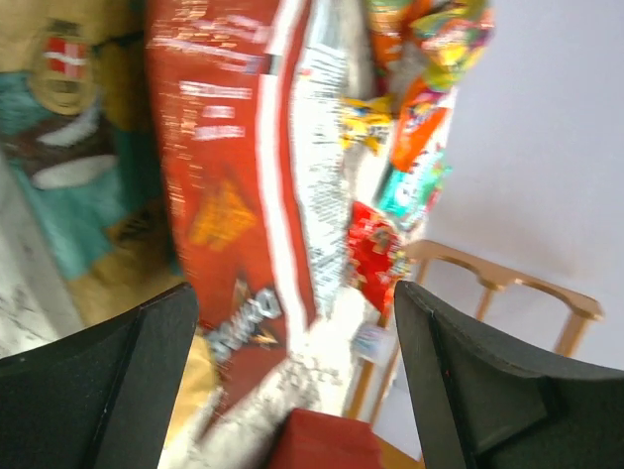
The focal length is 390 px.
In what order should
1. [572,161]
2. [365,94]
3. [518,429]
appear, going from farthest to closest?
[572,161]
[365,94]
[518,429]

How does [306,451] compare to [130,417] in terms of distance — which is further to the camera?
[306,451]

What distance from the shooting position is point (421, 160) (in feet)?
1.714

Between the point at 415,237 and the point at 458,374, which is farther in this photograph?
the point at 415,237

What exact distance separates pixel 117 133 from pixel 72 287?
7.1 centimetres

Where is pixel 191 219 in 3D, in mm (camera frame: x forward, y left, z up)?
(155, 48, 6)

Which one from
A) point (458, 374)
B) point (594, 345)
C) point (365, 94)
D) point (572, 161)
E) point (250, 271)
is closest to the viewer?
point (458, 374)

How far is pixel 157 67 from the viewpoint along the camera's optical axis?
13.6cm

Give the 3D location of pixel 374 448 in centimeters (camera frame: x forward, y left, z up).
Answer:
(49.7, -8.2, -27.9)

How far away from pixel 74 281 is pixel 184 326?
0.074m

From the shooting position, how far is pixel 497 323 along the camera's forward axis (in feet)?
2.547

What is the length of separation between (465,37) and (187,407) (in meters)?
0.354

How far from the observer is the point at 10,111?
129 millimetres

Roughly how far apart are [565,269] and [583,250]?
4.8cm

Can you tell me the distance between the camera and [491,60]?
1.917 ft

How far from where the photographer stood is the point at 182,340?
13.0 centimetres

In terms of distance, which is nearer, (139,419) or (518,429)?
(518,429)

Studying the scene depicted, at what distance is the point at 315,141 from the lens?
245 mm

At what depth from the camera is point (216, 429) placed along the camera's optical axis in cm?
37.0

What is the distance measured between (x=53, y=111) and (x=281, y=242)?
117 millimetres

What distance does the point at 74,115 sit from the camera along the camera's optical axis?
146 millimetres

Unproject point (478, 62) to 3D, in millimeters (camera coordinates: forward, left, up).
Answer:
(596, -257, 263)

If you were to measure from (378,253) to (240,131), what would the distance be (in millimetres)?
304
